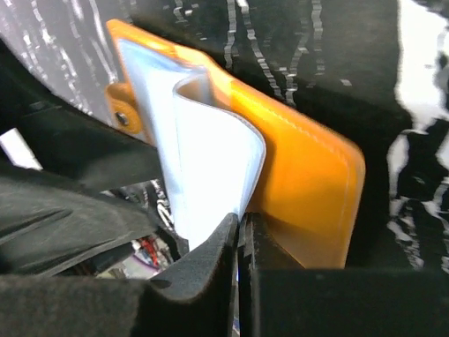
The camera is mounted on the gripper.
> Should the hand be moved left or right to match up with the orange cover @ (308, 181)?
right
